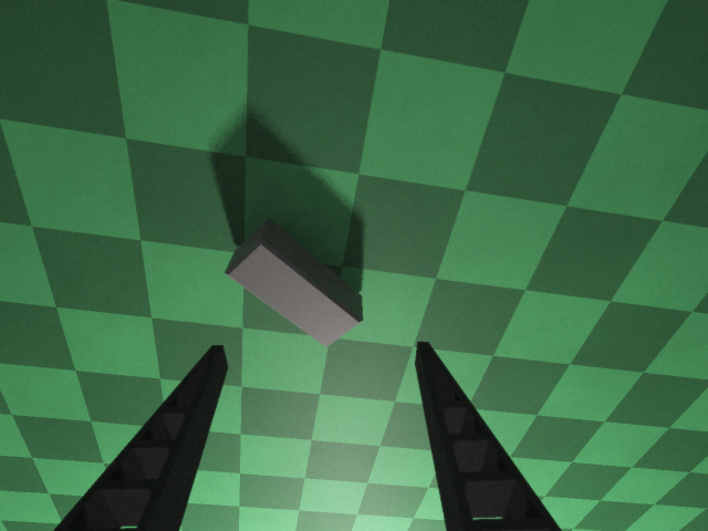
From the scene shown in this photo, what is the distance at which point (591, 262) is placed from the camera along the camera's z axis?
19.2 cm

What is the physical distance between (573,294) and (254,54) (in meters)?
0.182

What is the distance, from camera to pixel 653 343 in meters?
0.221

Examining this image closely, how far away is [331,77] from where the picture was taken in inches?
5.75

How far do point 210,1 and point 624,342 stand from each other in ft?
0.826

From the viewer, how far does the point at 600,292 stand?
201mm

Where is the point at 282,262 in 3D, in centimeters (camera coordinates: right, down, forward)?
(-2.9, -0.1, 16.4)

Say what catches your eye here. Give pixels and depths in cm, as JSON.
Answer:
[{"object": "block", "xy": [295, 283], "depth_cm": 16.9}]

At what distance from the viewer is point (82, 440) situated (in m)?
0.262

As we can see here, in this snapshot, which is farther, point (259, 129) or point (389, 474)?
point (389, 474)

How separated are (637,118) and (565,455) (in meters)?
0.229

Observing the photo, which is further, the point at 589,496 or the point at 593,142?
the point at 589,496

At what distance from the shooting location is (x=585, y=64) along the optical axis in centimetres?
14.5

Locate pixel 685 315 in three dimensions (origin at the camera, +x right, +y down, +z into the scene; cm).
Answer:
(17.5, 2.7, 21.1)

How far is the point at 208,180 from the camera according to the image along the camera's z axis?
0.167 meters

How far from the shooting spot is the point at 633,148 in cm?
16.2

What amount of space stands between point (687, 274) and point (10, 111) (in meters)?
0.304

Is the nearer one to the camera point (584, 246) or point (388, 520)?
point (584, 246)
